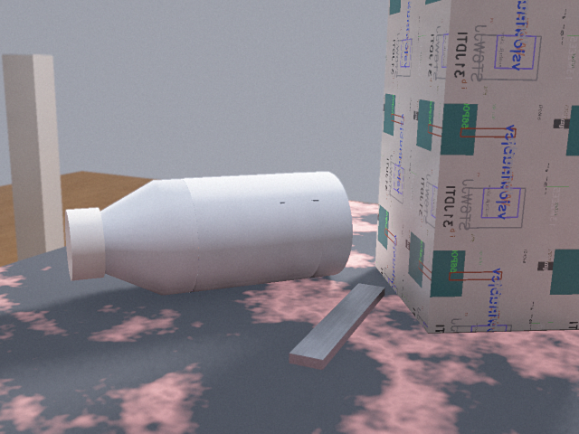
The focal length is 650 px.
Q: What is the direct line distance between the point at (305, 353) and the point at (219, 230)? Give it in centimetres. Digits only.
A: 7.3
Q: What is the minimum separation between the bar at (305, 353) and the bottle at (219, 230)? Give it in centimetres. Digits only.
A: 1.1
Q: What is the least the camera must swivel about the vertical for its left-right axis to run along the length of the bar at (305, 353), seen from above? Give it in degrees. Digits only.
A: 67
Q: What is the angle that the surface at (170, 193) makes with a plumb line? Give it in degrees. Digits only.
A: 61
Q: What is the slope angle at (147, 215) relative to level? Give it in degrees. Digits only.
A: 54
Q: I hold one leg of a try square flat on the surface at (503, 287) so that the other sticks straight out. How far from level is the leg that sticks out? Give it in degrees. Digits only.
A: 0
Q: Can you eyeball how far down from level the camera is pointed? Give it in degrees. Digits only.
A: 13
